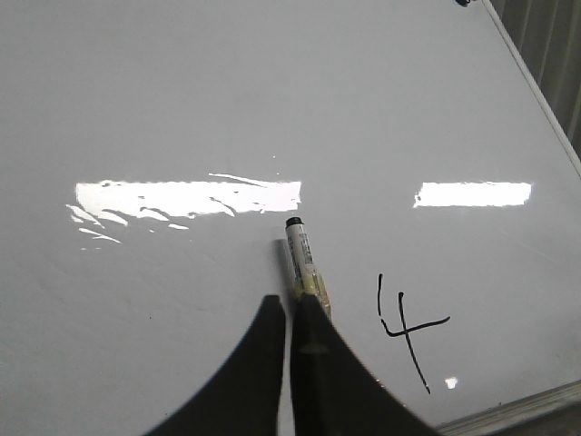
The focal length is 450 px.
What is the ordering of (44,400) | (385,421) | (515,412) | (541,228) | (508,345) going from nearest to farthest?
(385,421) < (44,400) < (515,412) < (508,345) < (541,228)

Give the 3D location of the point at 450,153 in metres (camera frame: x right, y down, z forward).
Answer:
(0.188, -0.054, 0.528)

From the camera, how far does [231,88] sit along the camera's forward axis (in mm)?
429

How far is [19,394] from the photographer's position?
0.25 meters

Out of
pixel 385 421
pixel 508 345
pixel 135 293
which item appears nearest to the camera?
pixel 385 421

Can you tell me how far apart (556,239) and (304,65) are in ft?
1.19

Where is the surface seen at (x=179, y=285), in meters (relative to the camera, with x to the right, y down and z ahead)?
(-0.080, 0.061, 0.321)

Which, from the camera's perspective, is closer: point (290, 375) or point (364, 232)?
point (290, 375)

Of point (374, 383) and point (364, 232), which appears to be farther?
point (364, 232)

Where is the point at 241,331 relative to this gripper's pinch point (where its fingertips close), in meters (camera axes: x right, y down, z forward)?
(-0.035, 0.062, 0.209)

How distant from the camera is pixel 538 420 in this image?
40.0cm

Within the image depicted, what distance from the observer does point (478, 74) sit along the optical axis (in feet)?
2.10

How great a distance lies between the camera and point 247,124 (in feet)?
1.37

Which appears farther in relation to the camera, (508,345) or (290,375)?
(508,345)

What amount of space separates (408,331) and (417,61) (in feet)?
1.17

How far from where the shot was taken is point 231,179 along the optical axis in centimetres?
38.3

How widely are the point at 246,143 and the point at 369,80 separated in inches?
7.77

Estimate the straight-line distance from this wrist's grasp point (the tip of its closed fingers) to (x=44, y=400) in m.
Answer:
0.21

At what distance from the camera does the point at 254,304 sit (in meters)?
0.34

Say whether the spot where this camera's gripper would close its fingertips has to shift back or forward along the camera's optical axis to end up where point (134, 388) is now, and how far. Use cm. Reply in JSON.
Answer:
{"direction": "forward", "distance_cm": 16.3}

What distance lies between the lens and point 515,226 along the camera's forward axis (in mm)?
520

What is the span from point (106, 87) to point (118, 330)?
0.20 meters

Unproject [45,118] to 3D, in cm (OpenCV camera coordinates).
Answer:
(-18.2, -6.0, 33.6)

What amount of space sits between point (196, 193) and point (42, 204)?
4.25 inches

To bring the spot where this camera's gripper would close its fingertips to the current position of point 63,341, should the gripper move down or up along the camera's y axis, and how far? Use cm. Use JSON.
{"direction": "down", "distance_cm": 5.3}

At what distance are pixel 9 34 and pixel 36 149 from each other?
0.11 metres

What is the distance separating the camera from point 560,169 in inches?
24.31
